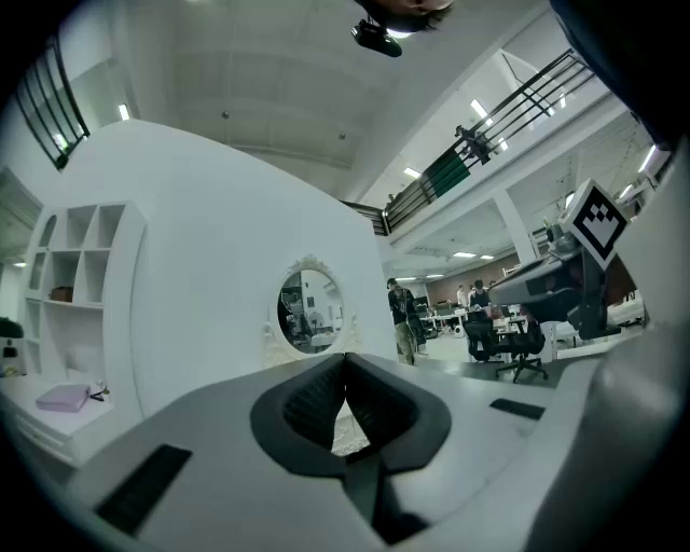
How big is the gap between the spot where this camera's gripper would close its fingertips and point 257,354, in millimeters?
1052

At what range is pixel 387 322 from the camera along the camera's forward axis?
1.365 meters

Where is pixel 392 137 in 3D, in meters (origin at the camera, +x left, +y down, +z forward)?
(-1.089, -3.050, 2.933)

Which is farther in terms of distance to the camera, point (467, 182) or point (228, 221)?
point (467, 182)

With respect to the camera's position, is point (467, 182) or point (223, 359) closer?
point (223, 359)

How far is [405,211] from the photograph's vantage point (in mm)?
3627

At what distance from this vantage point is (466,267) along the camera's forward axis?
16.766 ft

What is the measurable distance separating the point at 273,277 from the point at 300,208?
641 millimetres

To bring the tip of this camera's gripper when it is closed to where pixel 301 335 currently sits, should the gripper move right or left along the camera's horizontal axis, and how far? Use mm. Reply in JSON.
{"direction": "left", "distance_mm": 300}

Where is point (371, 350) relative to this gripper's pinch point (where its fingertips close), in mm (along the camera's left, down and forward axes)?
(-206, 553, 1091)

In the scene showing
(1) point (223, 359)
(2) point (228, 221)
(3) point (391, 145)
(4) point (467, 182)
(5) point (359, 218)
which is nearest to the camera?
(1) point (223, 359)

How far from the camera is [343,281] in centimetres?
124.4

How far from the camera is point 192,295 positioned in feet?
2.635

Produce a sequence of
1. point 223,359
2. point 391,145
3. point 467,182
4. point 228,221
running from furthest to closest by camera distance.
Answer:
point 391,145 → point 467,182 → point 228,221 → point 223,359

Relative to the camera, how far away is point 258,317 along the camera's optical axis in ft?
3.112

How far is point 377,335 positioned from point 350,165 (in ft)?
14.385

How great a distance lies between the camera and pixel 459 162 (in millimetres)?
2354

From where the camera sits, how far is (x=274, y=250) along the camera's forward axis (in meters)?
1.107

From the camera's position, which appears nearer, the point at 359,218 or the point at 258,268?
the point at 258,268

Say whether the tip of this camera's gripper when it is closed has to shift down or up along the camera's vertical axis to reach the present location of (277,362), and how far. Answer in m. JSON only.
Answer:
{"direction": "down", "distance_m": 0.496}

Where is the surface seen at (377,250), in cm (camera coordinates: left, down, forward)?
(-33.1, -22.9, 157.2)

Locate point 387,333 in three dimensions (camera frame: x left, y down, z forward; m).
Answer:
(-0.372, 0.514, 1.326)

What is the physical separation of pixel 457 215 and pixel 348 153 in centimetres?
301.3

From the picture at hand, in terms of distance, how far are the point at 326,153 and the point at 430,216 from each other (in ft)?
9.830

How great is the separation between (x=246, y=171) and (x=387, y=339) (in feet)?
6.277

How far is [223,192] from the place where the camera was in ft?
3.418

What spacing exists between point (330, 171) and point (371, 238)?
3597 mm
